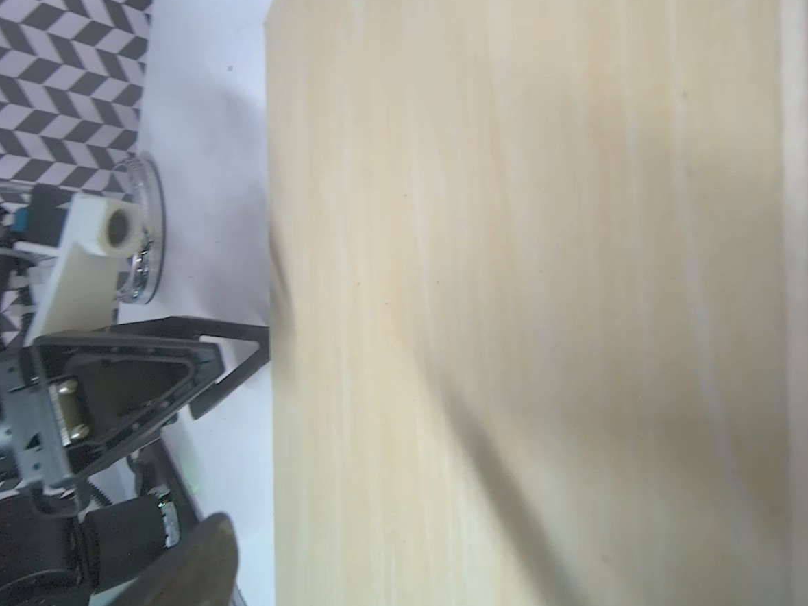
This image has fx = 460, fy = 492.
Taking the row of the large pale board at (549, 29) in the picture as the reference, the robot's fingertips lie below it.
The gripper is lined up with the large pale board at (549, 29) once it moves 2.3 centimetres right and 8.5 centimetres up.
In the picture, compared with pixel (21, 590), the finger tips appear higher.
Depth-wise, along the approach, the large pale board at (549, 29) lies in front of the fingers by 4.6 centimetres.
